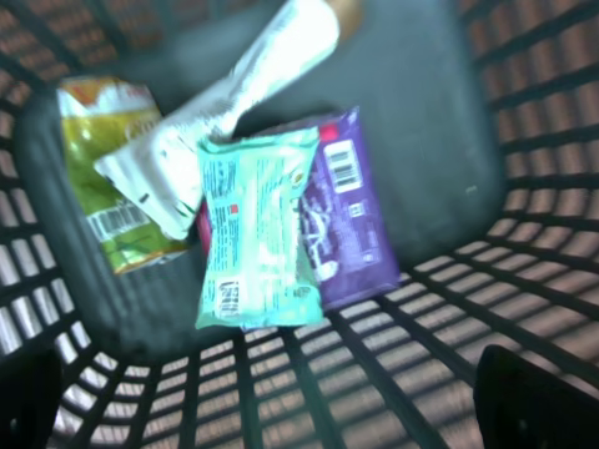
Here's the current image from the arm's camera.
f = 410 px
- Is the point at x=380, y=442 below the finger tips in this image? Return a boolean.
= true
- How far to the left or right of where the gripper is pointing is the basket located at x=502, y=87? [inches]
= right: 7
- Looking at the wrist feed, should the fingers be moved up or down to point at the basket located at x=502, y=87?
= up
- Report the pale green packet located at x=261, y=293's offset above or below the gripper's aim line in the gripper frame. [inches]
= down: 3
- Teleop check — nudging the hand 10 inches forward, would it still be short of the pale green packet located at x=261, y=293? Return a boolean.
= false
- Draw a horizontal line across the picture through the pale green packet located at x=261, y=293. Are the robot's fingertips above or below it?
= below
